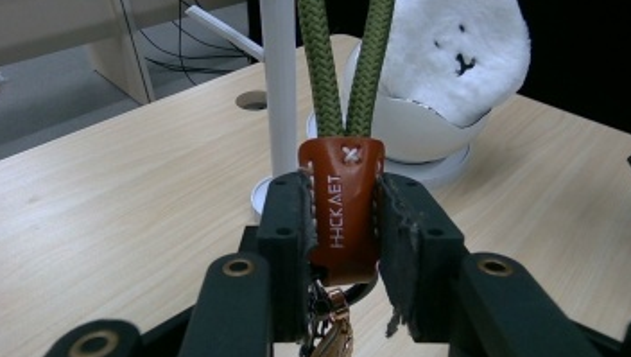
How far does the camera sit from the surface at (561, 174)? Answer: 377 millimeters
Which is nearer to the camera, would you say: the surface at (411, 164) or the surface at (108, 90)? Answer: The surface at (411, 164)
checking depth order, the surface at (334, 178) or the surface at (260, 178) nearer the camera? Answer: The surface at (334, 178)
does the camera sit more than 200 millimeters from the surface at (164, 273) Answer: Yes
